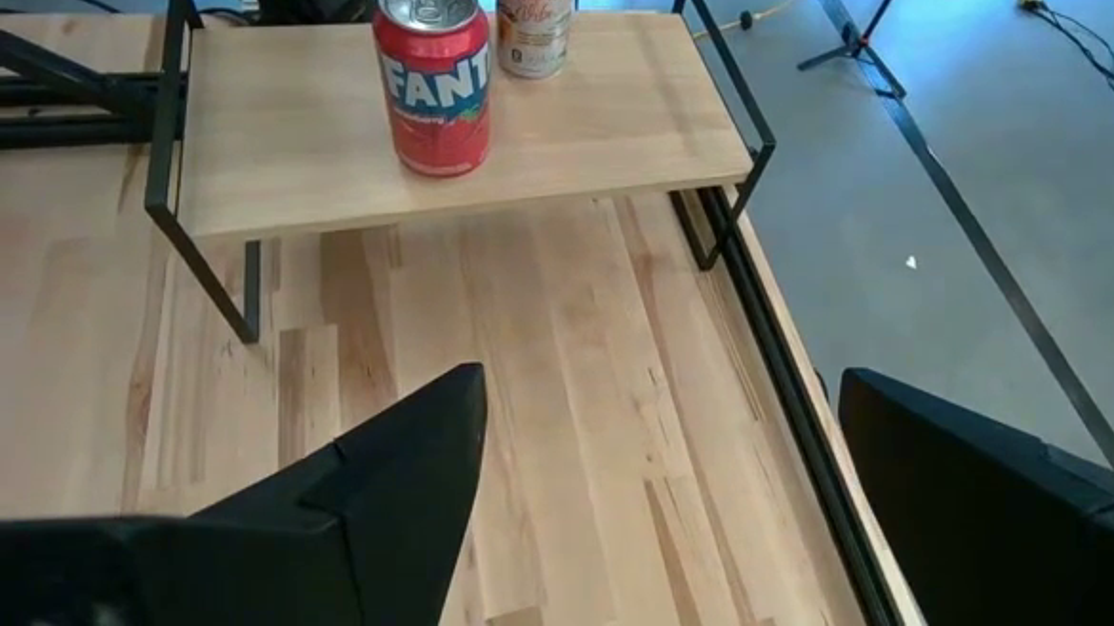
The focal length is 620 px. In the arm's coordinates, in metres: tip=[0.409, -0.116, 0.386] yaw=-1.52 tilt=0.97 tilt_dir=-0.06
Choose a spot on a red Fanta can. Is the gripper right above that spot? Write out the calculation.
Red Fanta can: at (429, 23)
Spot straight below the gripper: (546, 624)
Gap right in the picture ≈ -0.099 m
Gap up in the picture ≈ 0.261 m
Picture right, in the arm's axes = (cos(yaw), sin(yaw)) = (cos(-1.52), sin(-1.52)) = (0.051, -0.999)
Picture up, in the arm's axes = (-sin(yaw), cos(yaw)) = (0.999, 0.051)
Move = gap right × picture right + gap up × picture up = -0.099 × (0.051, -0.999) + 0.261 × (0.999, 0.051) = (0.256, 0.112) m
Goal = tip + move = (0.409, -0.116) + (0.256, 0.112) = (0.665, -0.004) m
Distance to move = √(0.256² + 0.112²) = 0.279 m
Lined up (within 0.02 m)? 0.279 ≥ 0.02, so no
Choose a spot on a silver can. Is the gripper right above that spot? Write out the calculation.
Silver can: at (536, 6)
Spot straight below the gripper: (546, 624)
Gap right in the picture ≈ -0.047 m
Gap up in the picture ≈ 0.369 m
Picture right, in the arm's axes = (cos(yaw), sin(yaw)) = (cos(-1.52), sin(-1.52)) = (0.051, -0.999)
Picture up, in the arm's axes = (-sin(yaw), cos(yaw)) = (0.999, 0.051)
Move = gap right × picture right + gap up × picture up = -0.047 × (0.051, -0.999) + 0.369 × (0.999, 0.051) = (0.366, 0.066) m
Goal = tip + move = (0.409, -0.116) + (0.366, 0.066) = (0.775, -0.050) m
Distance to move = √(0.366² + 0.066²) = 0.372 m
Lined up (within 0.02 m)? 0.372 ≥ 0.02, so no
